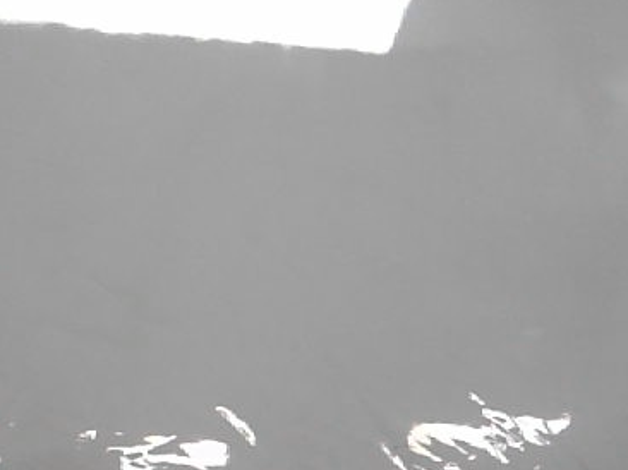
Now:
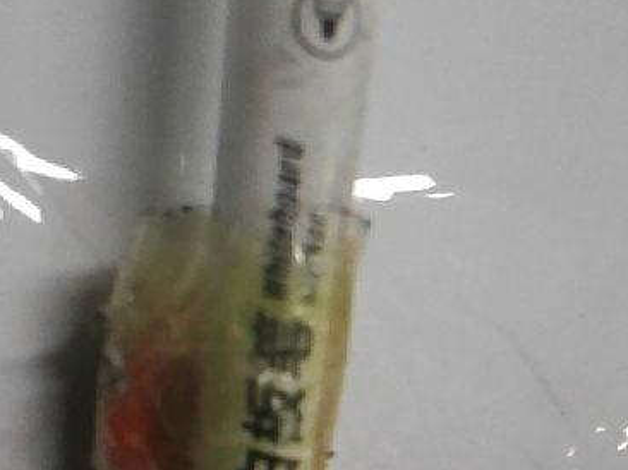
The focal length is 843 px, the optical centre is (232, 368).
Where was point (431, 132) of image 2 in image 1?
[491, 370]
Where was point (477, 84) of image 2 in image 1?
[509, 349]
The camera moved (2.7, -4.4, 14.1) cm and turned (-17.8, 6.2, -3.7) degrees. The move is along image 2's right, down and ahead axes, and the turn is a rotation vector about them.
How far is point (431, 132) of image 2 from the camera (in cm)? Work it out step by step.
Same point in image 1: (491, 370)
Lens distortion: small
Corrected for the turn = (491, 370) rotated by (17.8, -6.2, 3.7) degrees = (411, 118)
Parallax in x = 411 - 431 = -20 px
Pixels from centre = 411 - 232 = 179 px
Depth = (focal length * move right - pixels from centre * move ahead) / parallax = (843 * 2.7 - 179 * 14.1) / (-20) = (2276.1 - 2523.9) / (-20) = -247.8 / (-20) = 12.4 cm
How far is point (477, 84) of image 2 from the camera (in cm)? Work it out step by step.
Same point in image 1: (509, 349)
Lens distortion: small
Corrected for the turn = (509, 349) rotated by (17.8, -6.2, 3.7) degrees = (432, 97)
Parallax in x = 432 - 477 = -45 px
Pixels from centre = 432 - 232 = 200 px
Depth = (focal length * move right - pixels from centre * move ahead) / parallax = (843 * 2.7 - 200 * 14.1) / (-45) = (2276.1 - 2820) / (-45) = -543.9 / (-45) = 12.1 cm
